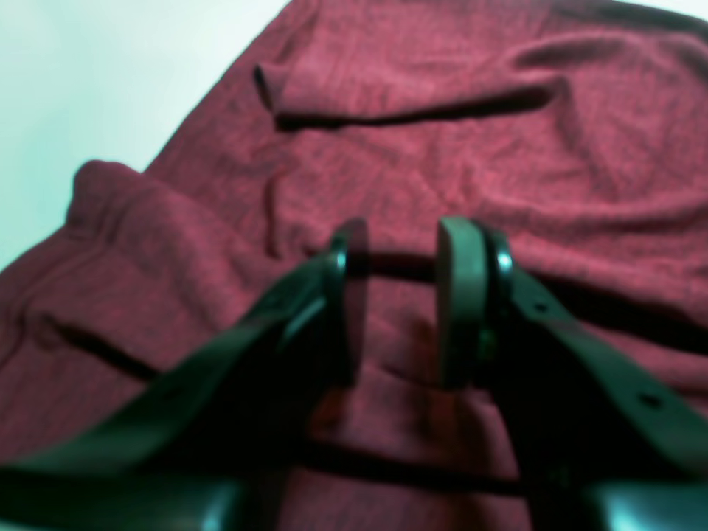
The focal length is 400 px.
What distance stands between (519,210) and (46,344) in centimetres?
17.4

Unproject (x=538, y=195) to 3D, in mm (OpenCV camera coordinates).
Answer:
(73, -28, 152)

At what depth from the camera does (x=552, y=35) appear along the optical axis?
7.03 inches

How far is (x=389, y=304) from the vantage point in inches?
5.63

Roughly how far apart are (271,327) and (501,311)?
0.05 metres

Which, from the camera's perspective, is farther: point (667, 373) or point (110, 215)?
point (110, 215)

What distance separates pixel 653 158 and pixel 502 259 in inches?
4.58

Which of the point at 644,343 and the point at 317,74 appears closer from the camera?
the point at 644,343

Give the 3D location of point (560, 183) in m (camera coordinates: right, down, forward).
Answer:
(0.084, -0.033, 0.153)

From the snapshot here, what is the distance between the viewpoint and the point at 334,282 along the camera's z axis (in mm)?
95

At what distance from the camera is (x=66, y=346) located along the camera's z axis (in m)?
0.15

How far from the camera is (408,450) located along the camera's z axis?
0.402 ft

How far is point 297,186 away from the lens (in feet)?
0.55

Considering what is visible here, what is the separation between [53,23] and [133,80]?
65 millimetres

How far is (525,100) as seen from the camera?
16.9 centimetres

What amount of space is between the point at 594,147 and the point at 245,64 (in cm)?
15.9

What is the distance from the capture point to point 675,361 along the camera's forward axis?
0.12m

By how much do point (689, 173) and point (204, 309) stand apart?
19.4 cm

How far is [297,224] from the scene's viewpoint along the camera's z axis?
156mm

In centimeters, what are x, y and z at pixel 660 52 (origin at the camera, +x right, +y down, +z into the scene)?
(14.1, -9.9, 16.8)
